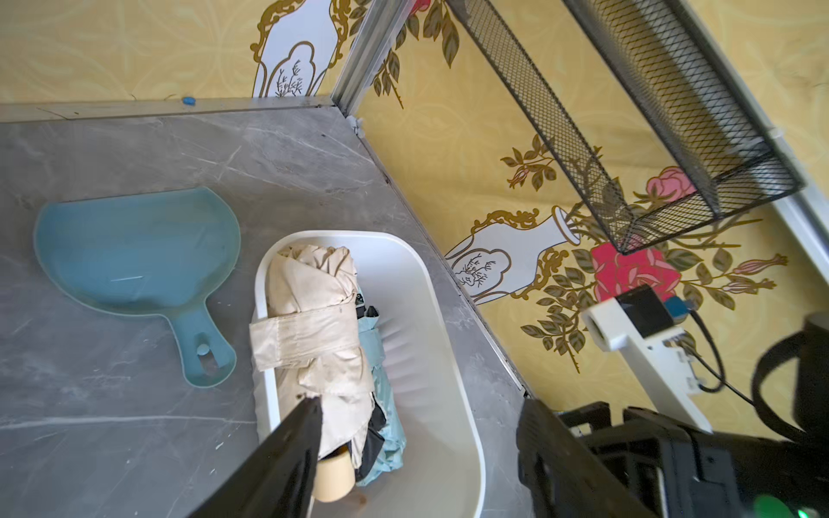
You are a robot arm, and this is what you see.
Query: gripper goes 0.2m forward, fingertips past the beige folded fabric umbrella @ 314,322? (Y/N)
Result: Y
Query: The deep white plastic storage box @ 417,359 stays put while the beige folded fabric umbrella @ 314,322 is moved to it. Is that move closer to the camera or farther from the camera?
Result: farther
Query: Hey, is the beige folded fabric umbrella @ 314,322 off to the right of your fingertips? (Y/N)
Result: N
